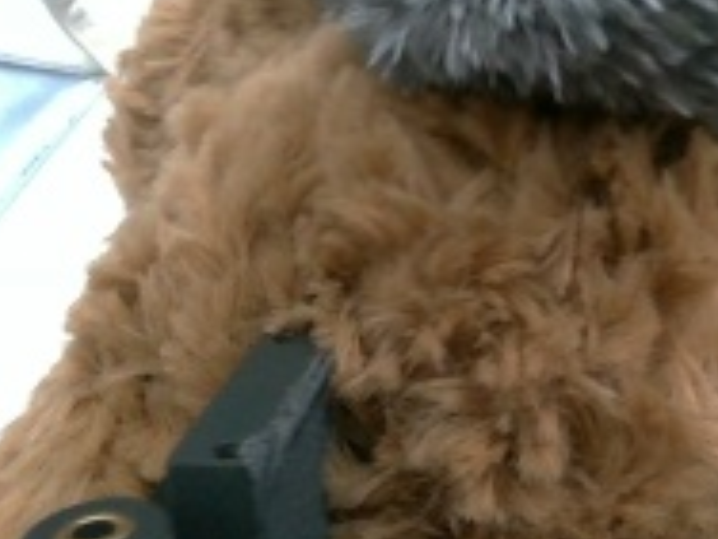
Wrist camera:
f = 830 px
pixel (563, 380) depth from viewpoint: 75 mm
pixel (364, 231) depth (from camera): 85 mm
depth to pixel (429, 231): 83 mm
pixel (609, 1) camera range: 80 mm
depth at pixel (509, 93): 83 mm
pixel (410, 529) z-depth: 82 mm
